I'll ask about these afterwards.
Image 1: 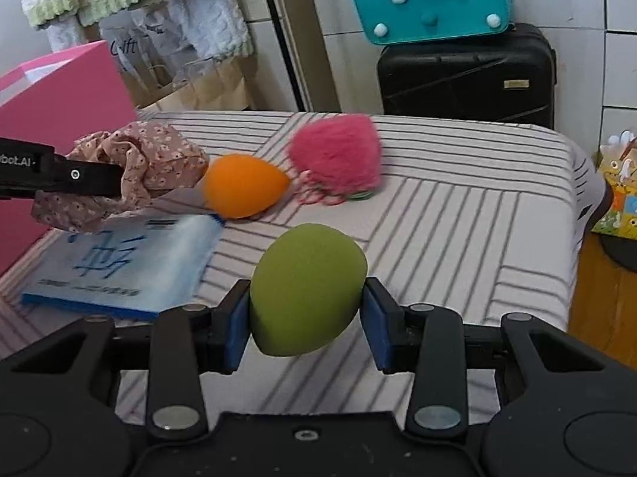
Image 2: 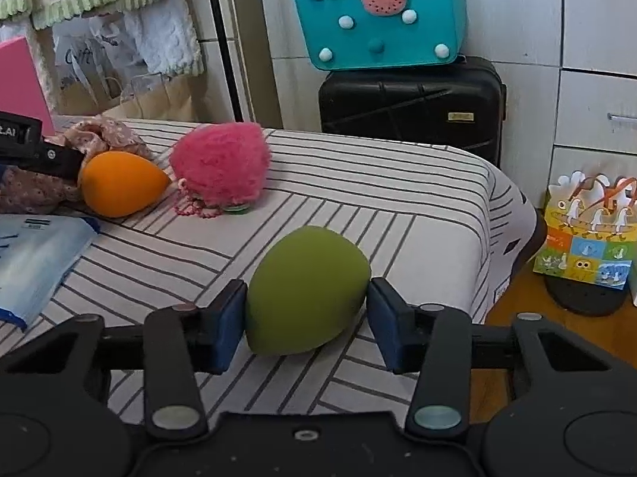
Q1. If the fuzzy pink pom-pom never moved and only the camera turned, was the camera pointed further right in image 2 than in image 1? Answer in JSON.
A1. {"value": "yes"}

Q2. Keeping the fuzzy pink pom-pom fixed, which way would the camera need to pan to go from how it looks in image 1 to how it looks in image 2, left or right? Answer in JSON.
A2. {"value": "right"}

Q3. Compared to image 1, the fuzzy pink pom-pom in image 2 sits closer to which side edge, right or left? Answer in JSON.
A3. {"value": "left"}

